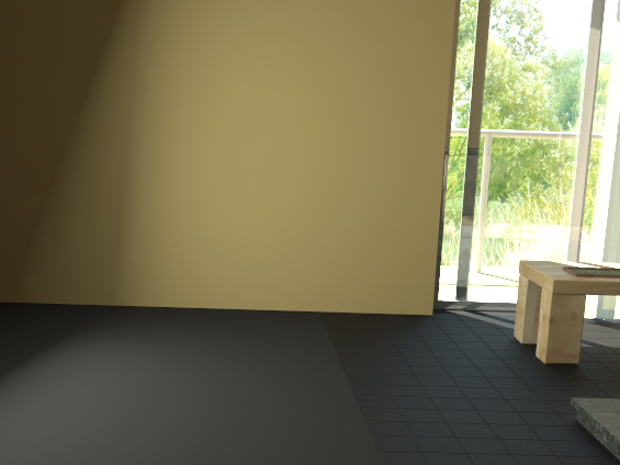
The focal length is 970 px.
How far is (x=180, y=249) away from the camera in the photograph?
5315 millimetres

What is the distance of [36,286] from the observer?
5.28m

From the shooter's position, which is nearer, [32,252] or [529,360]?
[529,360]

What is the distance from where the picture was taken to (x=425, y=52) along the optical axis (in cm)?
528

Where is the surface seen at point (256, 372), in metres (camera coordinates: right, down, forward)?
(-0.23, 0.61, 4.20)

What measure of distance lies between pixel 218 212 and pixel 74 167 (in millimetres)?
820

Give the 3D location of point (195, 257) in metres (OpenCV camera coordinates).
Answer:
(-0.63, 0.14, 5.33)

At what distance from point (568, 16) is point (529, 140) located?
0.69 meters

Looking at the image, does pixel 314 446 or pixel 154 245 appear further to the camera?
pixel 154 245

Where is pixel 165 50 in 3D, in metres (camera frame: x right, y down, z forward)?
(-0.77, -0.96, 5.16)

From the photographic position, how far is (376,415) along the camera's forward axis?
3723mm

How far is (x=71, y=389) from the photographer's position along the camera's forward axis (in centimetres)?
382

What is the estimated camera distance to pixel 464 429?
11.9 feet

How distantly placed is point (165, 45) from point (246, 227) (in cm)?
106

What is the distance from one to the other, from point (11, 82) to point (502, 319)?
296cm

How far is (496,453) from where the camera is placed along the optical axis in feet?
11.1

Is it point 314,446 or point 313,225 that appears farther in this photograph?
point 313,225

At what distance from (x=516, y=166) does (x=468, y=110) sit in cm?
42

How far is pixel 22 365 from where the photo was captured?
4.11 meters

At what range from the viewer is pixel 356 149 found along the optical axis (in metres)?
5.32

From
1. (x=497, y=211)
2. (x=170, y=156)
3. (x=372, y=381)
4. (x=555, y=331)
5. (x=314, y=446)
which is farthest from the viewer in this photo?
(x=497, y=211)

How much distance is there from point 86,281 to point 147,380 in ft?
4.75

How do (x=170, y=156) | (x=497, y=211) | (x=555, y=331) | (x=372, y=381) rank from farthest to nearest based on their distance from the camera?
(x=497, y=211), (x=170, y=156), (x=555, y=331), (x=372, y=381)
